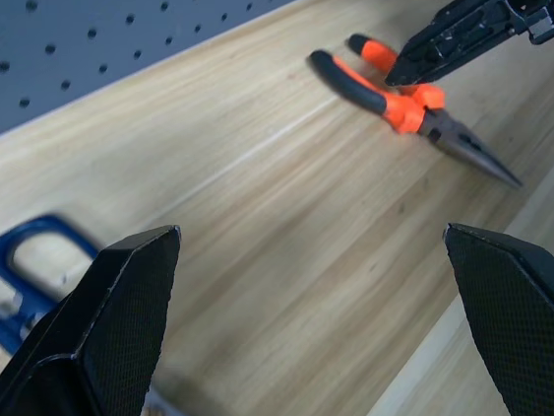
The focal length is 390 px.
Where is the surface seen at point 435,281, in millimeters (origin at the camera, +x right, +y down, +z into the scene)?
(84, 39, 203)

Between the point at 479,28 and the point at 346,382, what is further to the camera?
the point at 479,28

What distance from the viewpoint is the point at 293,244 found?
20.2cm

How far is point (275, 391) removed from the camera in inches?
6.49

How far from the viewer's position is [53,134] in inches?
8.60

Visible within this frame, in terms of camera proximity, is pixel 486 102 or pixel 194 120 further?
pixel 486 102

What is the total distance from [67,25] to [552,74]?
0.360 metres

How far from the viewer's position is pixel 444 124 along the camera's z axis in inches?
9.85

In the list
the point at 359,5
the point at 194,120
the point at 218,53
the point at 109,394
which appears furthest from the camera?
the point at 359,5

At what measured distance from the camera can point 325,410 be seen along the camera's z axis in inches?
6.45

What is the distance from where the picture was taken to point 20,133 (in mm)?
216

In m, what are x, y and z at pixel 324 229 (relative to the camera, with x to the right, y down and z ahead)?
(0.026, 0.011, 0.210)

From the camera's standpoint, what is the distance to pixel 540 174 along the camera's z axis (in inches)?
9.96

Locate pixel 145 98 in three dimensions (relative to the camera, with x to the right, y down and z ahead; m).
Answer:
(-0.083, -0.069, 0.241)

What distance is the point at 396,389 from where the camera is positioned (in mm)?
172

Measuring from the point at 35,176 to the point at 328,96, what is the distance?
0.185 meters

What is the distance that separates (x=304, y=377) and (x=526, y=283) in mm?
121

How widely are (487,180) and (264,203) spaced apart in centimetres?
14.6

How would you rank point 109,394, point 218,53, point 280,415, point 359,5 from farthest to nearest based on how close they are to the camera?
point 359,5
point 218,53
point 280,415
point 109,394

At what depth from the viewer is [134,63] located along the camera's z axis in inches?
9.65

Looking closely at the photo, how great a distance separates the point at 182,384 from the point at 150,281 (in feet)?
0.321

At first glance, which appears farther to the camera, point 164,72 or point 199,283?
point 164,72

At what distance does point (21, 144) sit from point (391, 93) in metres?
0.238
